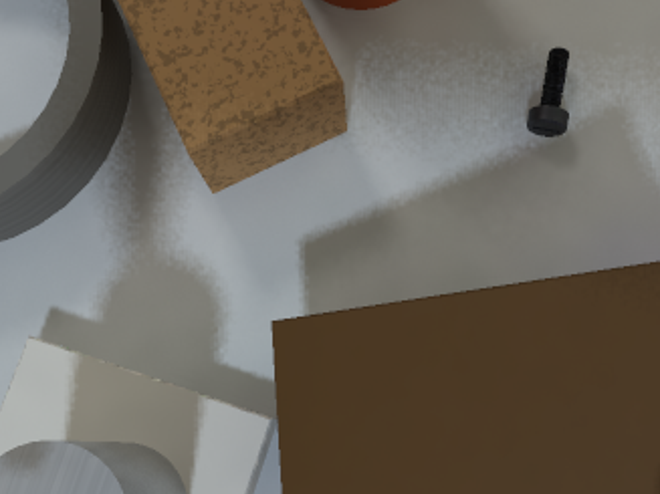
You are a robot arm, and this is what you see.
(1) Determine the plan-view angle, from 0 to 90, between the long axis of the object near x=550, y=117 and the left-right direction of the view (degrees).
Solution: 78
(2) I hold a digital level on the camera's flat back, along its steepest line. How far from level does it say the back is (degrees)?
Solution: 14
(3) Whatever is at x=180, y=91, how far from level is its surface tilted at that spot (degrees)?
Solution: 0
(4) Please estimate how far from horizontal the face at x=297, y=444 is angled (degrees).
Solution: 24
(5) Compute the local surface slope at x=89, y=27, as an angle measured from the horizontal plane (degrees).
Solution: 0
